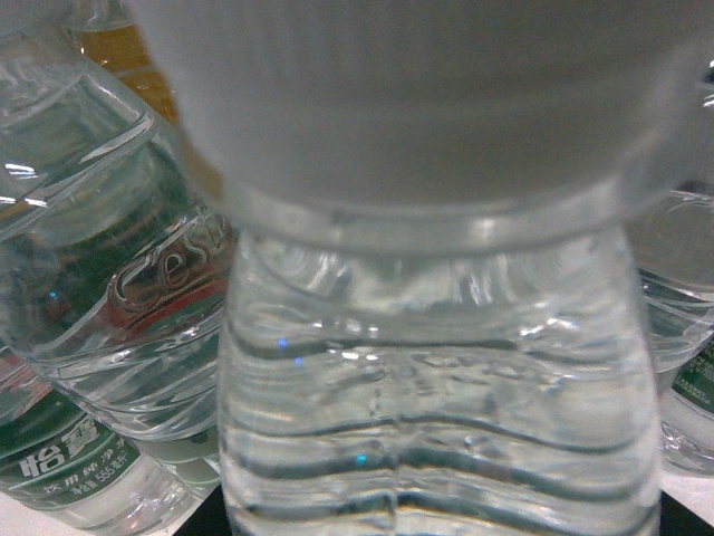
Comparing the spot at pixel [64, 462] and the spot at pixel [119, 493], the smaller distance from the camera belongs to the spot at pixel [64, 462].
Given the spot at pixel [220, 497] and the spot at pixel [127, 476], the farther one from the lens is the spot at pixel [127, 476].
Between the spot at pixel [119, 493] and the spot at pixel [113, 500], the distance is 0.005 m.
